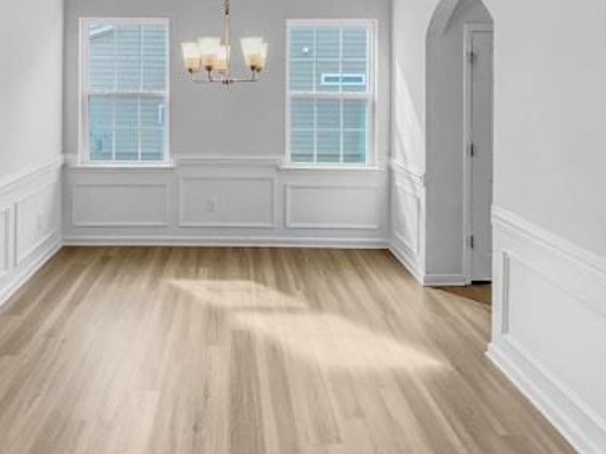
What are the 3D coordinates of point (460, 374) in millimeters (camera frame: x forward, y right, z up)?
(3966, 835, -783)

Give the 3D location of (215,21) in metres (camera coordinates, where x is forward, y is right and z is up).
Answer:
(6.53, -0.83, 1.95)

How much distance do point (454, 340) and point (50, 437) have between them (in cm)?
250

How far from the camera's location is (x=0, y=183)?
4.71 metres

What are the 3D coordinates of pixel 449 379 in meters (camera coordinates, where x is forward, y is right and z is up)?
(3.89, 0.76, -0.79)

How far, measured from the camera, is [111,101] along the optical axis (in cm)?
664

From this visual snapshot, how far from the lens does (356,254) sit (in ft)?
22.0

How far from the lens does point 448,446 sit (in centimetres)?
315

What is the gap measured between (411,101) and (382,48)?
90 cm

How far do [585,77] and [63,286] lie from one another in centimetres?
395

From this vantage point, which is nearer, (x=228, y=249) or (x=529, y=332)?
(x=529, y=332)

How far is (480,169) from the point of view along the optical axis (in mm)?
5685

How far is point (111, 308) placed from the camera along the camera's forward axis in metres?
4.85

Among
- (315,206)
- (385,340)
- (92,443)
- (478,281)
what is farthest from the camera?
(315,206)

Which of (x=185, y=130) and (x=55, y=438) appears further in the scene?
(x=185, y=130)

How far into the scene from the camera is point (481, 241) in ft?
18.9

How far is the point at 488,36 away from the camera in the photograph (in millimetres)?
5514

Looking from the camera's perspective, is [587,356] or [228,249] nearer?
[587,356]

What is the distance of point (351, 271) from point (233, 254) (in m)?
1.20

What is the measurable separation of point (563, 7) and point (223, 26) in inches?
152

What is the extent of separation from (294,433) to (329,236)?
3862 millimetres

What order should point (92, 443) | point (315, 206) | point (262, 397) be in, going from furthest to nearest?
1. point (315, 206)
2. point (262, 397)
3. point (92, 443)

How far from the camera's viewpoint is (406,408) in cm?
351
